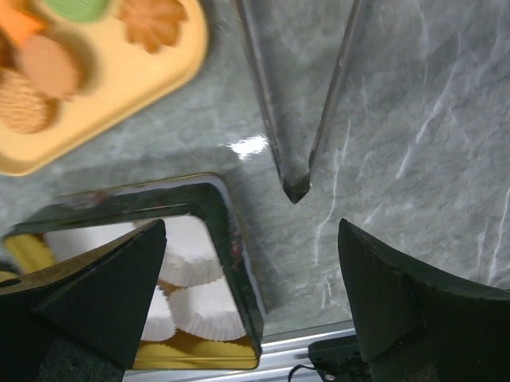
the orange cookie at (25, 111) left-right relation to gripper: left
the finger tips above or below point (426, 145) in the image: below
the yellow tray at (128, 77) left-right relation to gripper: left
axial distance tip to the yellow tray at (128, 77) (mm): 113
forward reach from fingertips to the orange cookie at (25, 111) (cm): 10.3
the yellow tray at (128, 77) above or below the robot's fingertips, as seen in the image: above
